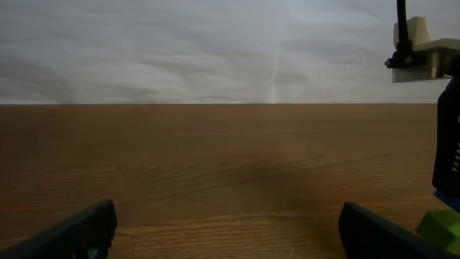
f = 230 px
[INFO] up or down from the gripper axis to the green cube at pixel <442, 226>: down
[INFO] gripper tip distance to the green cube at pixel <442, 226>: 25 cm
